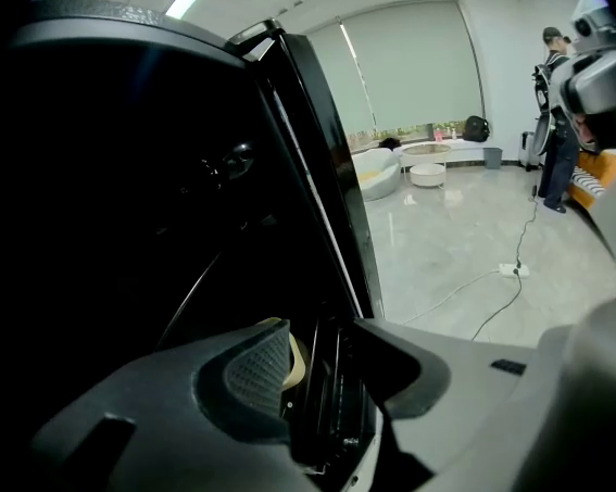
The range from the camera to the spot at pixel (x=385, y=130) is 215 cm.
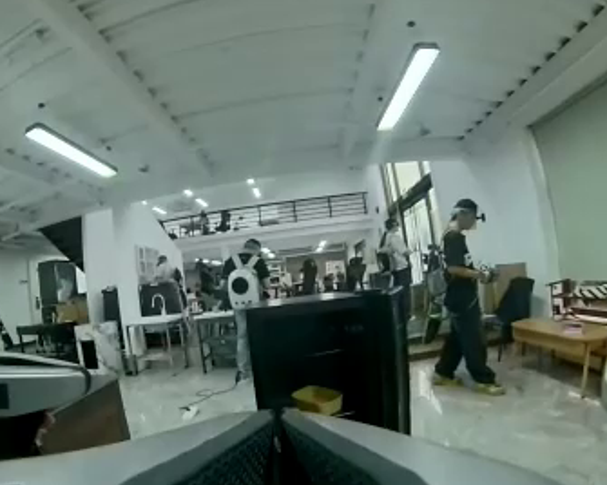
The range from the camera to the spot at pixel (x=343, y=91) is 268 cm.
